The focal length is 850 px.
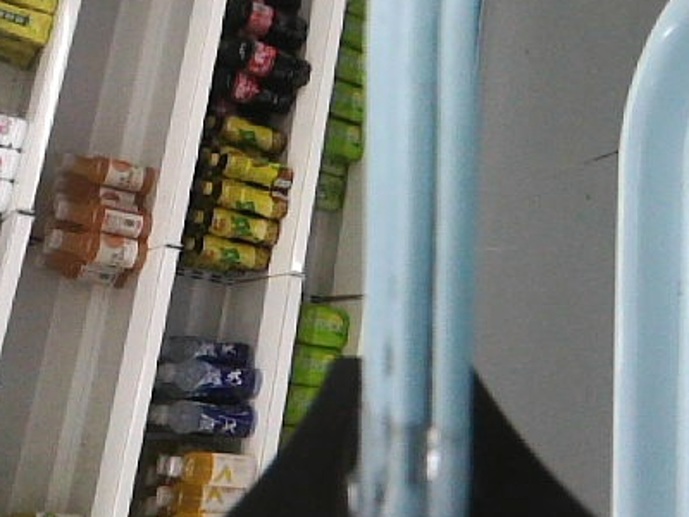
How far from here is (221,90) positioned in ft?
6.879

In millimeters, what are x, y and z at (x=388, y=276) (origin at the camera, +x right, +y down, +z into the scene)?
(5, 2, 100)

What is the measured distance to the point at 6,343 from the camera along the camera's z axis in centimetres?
194.2

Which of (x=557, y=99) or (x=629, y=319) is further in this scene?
(x=557, y=99)

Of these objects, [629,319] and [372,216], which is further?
[629,319]

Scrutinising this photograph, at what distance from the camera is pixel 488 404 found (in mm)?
100

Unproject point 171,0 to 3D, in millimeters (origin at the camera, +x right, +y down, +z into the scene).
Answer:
(-446, -666, 2200)

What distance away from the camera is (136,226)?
6.301ft

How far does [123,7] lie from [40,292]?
0.730 meters

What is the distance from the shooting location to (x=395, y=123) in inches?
3.81

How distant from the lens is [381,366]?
10.1cm

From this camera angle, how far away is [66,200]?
1.891m

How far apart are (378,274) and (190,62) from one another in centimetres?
195.8

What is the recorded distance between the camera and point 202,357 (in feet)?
6.446

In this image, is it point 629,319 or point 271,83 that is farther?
point 271,83

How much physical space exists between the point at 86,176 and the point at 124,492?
679 millimetres

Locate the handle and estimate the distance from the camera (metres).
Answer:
[410, 166], 0.094 metres

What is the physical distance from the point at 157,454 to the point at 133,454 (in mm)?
151
